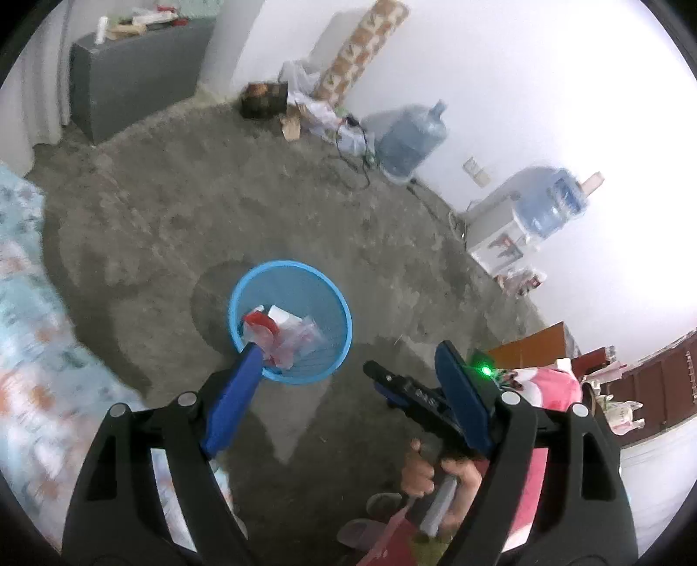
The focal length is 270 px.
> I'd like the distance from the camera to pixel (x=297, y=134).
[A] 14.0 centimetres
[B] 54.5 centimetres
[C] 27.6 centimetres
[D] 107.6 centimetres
[D]
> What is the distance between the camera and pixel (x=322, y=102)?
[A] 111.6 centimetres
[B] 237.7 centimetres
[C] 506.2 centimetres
[A]
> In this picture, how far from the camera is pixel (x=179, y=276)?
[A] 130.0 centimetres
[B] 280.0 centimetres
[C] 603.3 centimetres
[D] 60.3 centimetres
[D]
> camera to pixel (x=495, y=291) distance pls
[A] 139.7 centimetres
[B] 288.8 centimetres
[A]
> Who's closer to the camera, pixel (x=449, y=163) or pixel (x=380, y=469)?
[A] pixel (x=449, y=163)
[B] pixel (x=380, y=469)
[B]
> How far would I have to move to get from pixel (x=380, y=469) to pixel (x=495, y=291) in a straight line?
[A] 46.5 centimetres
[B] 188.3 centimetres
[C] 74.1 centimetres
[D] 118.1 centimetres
[D]
